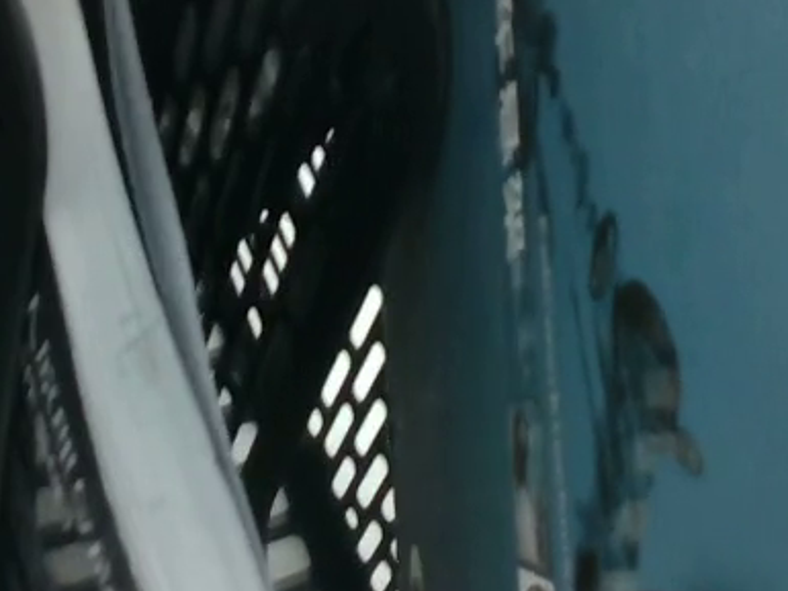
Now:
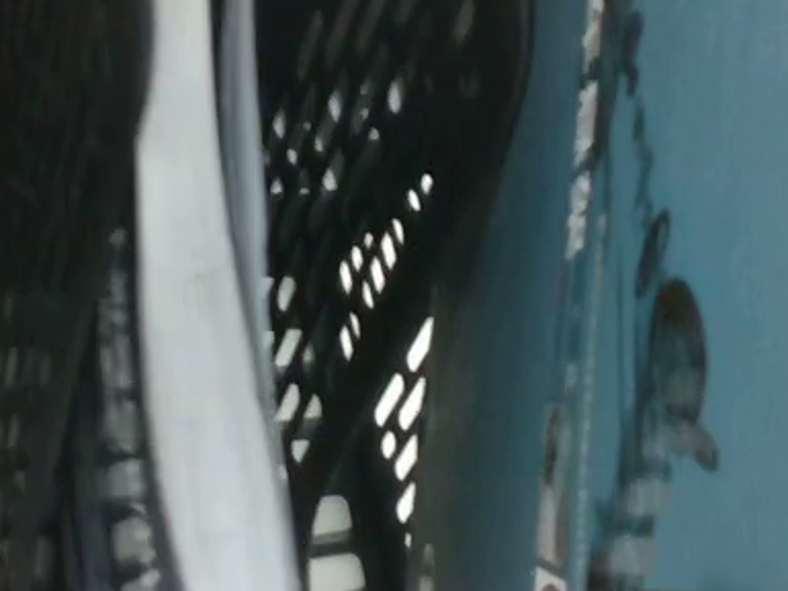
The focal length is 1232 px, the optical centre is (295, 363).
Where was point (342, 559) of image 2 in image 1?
[286, 542]
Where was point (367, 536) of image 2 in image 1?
[305, 515]
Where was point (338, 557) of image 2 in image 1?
[282, 540]
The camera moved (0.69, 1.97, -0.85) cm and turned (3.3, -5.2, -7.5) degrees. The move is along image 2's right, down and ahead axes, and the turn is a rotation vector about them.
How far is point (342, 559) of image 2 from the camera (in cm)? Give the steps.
Match in image 1: (286, 542)
Lens distortion: small
With the camera's turn undone = (286, 542) rotated by (-3.3, 5.2, 7.5) degrees = (370, 620)
Shift in y = 620 - 559 = 61 px
Pixels from centre = 620 - 363 = 257 px
Depth = (focal length × move down - pixels from centre × move ahead) / shift = (1232 × 1.97 - 257 × (-0.85)) / 61 = (2427.04 - (-218.45)) / 61 = 2645.49 / 61 = 43.4 cm
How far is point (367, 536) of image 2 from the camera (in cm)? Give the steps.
Match in image 1: (305, 515)
Lens distortion: small
With the camera's turn undone = (305, 515) rotated by (-3.3, 5.2, 7.5) degrees = (393, 596)
Shift in y = 596 - 536 = 60 px
Pixels from centre = 596 - 363 = 233 px
Depth = (focal length × move down - pixels from centre × move ahead) / shift = (1232 × 1.97 - 233 × (-0.85)) / 60 = (2427.04 - (-198.05)) / 60 = 2625.09 / 60 = 43.8 cm
